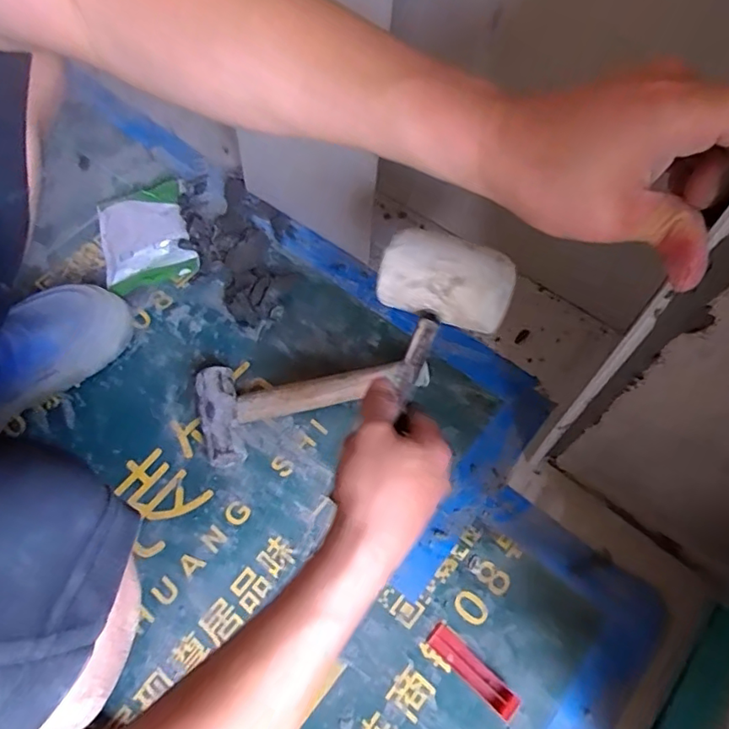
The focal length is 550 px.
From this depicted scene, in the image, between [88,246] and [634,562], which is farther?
[88,246]

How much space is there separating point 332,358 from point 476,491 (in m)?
0.214

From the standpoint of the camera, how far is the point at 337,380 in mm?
578

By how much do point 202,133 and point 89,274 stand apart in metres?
0.264

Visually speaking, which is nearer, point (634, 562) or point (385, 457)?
point (385, 457)

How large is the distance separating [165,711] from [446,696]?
0.935ft

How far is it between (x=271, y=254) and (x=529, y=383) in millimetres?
352

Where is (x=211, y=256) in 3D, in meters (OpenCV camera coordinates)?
(-0.190, -0.135, 0.678)

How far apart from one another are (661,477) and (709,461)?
6.2 cm

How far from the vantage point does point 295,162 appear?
0.682 m

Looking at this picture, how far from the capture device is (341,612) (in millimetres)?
297

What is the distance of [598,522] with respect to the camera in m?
0.540

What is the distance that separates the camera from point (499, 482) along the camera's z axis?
21.83 inches

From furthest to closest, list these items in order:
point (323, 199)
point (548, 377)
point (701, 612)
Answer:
1. point (323, 199)
2. point (548, 377)
3. point (701, 612)

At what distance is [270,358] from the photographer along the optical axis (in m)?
0.629

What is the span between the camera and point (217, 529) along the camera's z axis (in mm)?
545

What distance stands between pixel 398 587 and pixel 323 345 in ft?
0.895

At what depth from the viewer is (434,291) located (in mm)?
426

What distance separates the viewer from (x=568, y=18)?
44.3 cm

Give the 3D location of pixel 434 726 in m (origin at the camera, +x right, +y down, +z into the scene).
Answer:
(0.060, 0.308, 0.464)

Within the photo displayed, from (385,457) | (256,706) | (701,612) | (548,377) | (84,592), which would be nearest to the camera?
(84,592)

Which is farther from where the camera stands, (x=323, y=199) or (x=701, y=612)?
(x=323, y=199)

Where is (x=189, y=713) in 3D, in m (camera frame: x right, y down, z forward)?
(-0.087, 0.173, 0.270)
